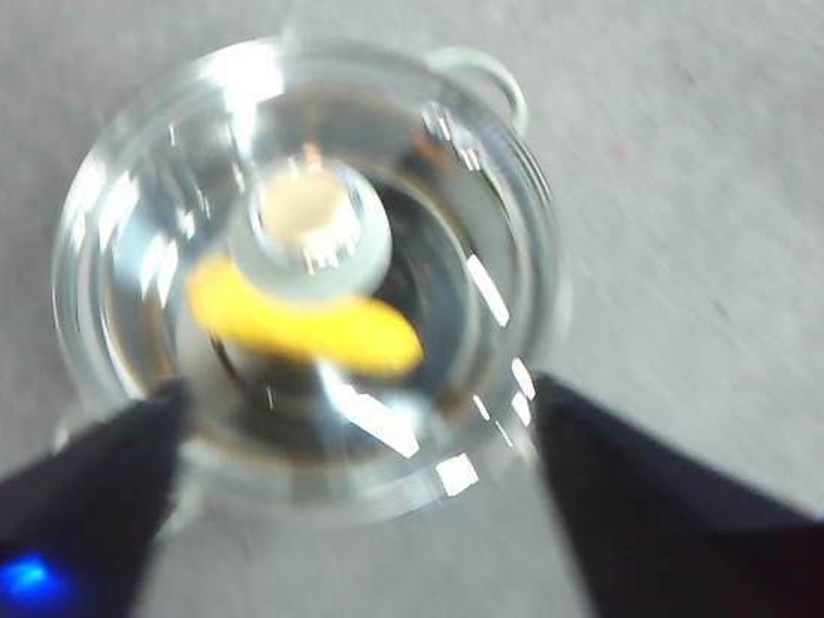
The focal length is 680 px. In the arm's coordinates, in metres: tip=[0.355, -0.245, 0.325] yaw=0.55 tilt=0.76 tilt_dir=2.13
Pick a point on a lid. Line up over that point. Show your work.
Lid: at (305, 276)
Where the gripper would land: (366, 482)
Offset right in the image ≈ -0.024 m
Offset up in the image ≈ 0.077 m
Image right, in the arm's axes = (cos(yaw), sin(yaw)) = (cos(0.55), sin(0.55)) = (0.853, 0.523)
Image up, in the arm's axes = (-sin(yaw), cos(yaw)) = (-0.523, 0.853)
Move = offset right × image right + offset up × image up = -0.024 × (0.853, 0.523) + 0.077 × (-0.523, 0.853) = (-0.061, 0.053) m
Goal = tip + move = (0.355, -0.245) + (-0.061, 0.053) = (0.294, -0.192) m
Length of the move = √((-0.061)² + 0.053²) = 0.081 m
Lined up before moving (within 0.02 m)? 0.081 ≥ 0.02, so no
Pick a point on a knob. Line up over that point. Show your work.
Knob: at (314, 221)
Where the gripper would land: (366, 482)
Offset right in the image ≈ -0.021 m
Offset up in the image ≈ 0.095 m
Image right, in the arm's axes = (cos(yaw), sin(yaw)) = (cos(0.55), sin(0.55)) = (0.853, 0.523)
Image up, in the arm's axes = (-sin(yaw), cos(yaw)) = (-0.523, 0.853)
Move = offset right × image right + offset up × image up = -0.021 × (0.853, 0.523) + 0.095 × (-0.523, 0.853) = (-0.068, 0.070) m
Goal = tip + move = (0.355, -0.245) + (-0.068, 0.070) = (0.287, -0.175) m
Length of the move = √((-0.068)² + 0.070²) = 0.098 m
Lined up before moving (within 0.02 m)? 0.098 ≥ 0.02, so no
